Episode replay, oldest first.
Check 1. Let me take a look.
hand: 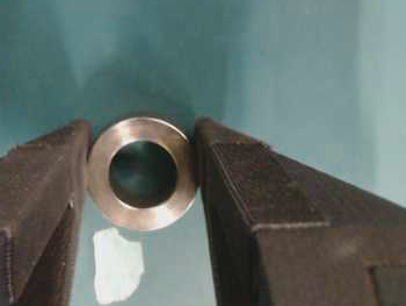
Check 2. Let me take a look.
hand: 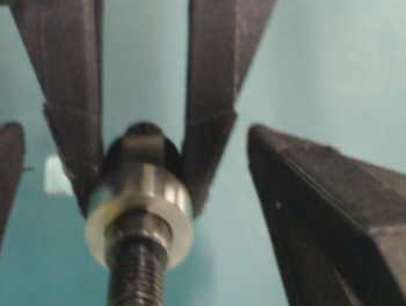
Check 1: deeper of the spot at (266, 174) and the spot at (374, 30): spot at (374, 30)
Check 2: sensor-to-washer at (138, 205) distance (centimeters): 10.6
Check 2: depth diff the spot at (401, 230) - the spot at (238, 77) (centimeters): -2.9
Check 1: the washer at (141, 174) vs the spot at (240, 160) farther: washer at (141, 174)
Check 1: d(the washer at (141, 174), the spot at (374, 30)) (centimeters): 5.8
